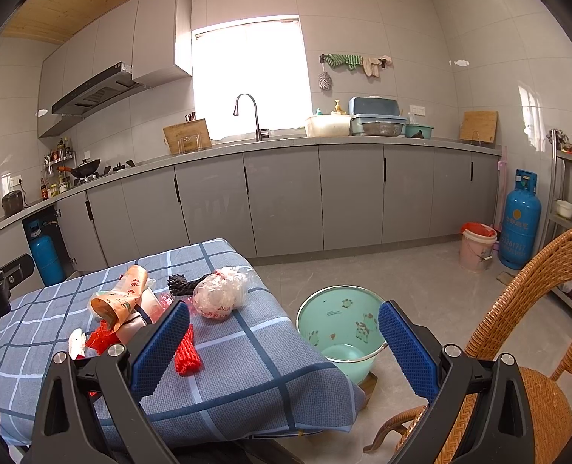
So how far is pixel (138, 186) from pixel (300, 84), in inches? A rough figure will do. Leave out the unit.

56

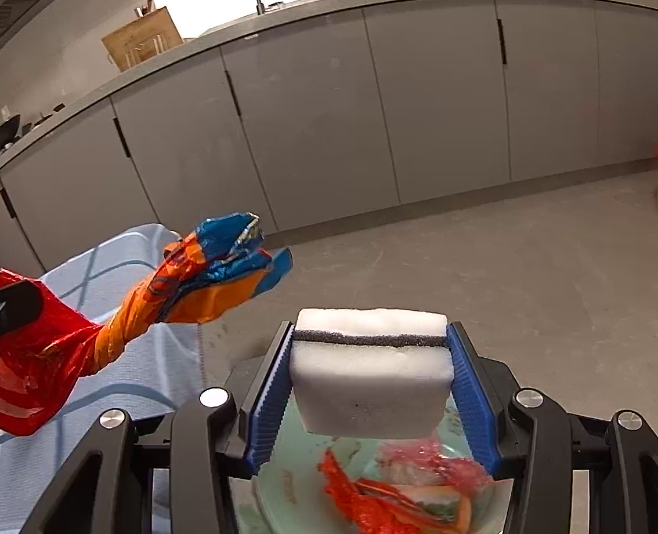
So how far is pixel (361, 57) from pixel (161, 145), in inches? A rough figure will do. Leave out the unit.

27

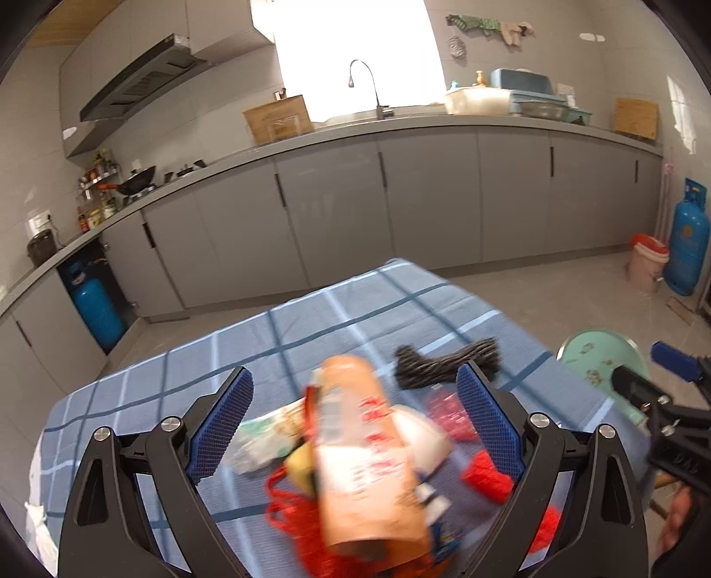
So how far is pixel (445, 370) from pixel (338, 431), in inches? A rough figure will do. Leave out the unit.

6

